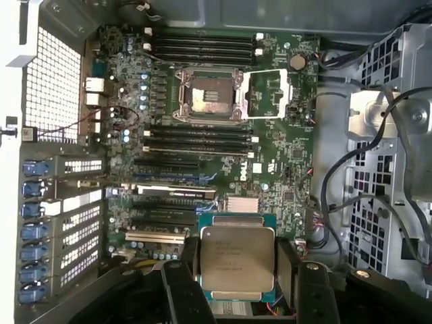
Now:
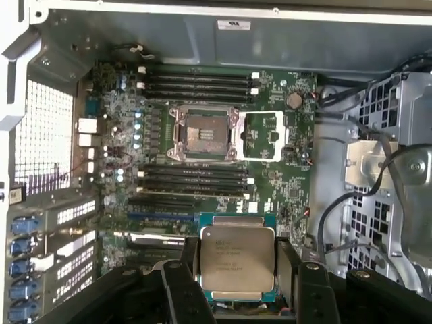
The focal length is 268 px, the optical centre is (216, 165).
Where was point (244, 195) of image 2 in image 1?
[249, 153]
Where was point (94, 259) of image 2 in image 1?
[100, 219]
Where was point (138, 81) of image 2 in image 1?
[144, 42]
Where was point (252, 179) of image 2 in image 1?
[257, 138]
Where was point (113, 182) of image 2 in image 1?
[119, 143]
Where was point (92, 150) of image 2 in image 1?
[98, 111]
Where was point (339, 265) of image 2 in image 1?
[342, 227]
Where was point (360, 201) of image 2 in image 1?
[363, 160]
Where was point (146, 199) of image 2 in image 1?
[151, 159]
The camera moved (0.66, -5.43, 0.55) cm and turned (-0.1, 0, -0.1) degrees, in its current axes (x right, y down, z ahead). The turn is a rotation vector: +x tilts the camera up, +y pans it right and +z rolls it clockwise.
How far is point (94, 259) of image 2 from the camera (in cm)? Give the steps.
Match in image 1: (100, 219)
Lens distortion: small
Without the rotation = (100, 219) rotated by (0.1, 0, 0.1) degrees = (100, 218)
Parallax in y = 218 - 259 = -41 px
Pixels from centre = 218 - 165 = 53 px
Depth = (focal length * move down - pixels from centre * move ahead) / parallax = (268 * (-5.43) - 53 * 0.55) / (-41) = (-1455.24 - 29.15) / (-41) = -1484.39 / (-41) = 36.2 cm
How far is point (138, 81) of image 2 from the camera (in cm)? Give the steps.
Match in image 1: (144, 42)
Lens distortion: small
Without the rotation = (144, 42) rotated by (0.1, 0, 0.1) degrees = (144, 41)
Parallax in y = 41 - 81 = -40 px
Pixels from centre = 41 - 165 = -124 px
Depth = (focal length * move down - pixels from centre * move ahead) / parallax = (268 * (-5.43) - (-124) * 0.55) / (-40) = (-1455.24 - (-68.2)) / (-40) = -1387.04 / (-40) = 34.7 cm
